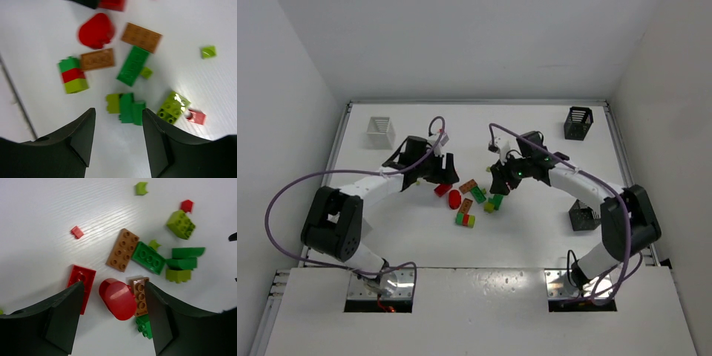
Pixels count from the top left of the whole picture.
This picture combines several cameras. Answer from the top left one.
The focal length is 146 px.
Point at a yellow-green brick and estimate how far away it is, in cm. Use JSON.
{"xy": [173, 107], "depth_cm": 22.0}
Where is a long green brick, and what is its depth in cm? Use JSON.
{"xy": [133, 65], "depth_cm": 24.4}
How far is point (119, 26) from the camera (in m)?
0.257
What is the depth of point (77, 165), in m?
0.087
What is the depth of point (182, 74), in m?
0.233
